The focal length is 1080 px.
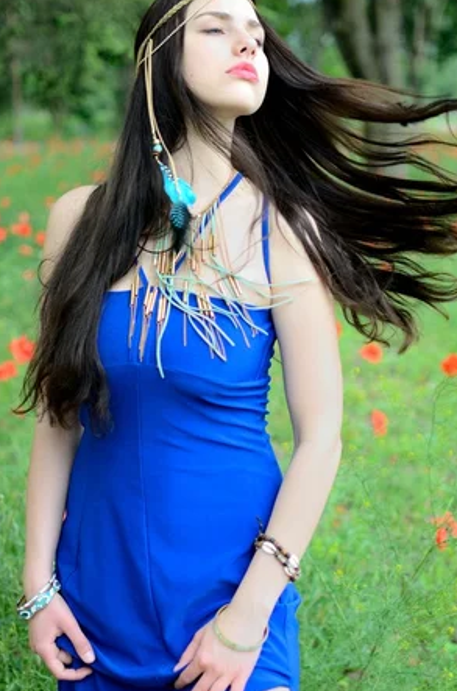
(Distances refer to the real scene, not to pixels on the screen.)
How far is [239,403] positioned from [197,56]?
0.62 metres

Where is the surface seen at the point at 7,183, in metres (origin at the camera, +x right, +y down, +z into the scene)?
(-2.94, -2.16, 14.51)

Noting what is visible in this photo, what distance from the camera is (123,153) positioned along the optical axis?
6.61 ft

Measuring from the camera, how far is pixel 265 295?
186 centimetres

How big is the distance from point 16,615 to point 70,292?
0.86 metres

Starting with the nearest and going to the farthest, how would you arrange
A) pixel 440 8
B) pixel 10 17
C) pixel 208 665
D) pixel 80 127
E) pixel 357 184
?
pixel 208 665 < pixel 357 184 < pixel 10 17 < pixel 440 8 < pixel 80 127

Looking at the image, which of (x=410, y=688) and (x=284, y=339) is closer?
(x=284, y=339)

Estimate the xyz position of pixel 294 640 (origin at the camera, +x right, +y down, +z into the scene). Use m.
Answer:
(0.11, 0.52, 1.89)

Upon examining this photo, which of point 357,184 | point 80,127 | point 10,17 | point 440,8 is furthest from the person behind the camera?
point 80,127

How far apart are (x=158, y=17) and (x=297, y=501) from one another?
916mm

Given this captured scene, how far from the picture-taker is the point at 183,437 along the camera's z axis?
181cm

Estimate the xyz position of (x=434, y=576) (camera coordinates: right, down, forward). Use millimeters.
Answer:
(644, 722, 3359)

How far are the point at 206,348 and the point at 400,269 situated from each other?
61 centimetres

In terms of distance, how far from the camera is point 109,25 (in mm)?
8444

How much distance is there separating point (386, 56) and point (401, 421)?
21.2 ft

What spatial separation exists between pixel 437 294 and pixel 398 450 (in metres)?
2.20

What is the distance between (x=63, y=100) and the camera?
9573 mm

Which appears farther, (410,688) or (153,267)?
(410,688)

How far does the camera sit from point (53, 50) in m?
8.79

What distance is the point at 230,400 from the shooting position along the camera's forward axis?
1.83 meters

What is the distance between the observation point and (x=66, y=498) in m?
2.01

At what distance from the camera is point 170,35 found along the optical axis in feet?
6.47

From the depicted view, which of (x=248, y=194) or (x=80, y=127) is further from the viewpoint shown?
(x=80, y=127)
